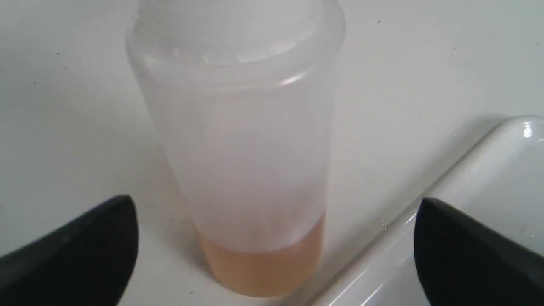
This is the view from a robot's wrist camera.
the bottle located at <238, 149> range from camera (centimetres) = 12.9
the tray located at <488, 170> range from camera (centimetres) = 26.1
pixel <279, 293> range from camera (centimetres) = 21.5
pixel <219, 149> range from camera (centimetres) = 12.8
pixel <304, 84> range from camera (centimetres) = 31.8
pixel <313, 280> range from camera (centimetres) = 22.1
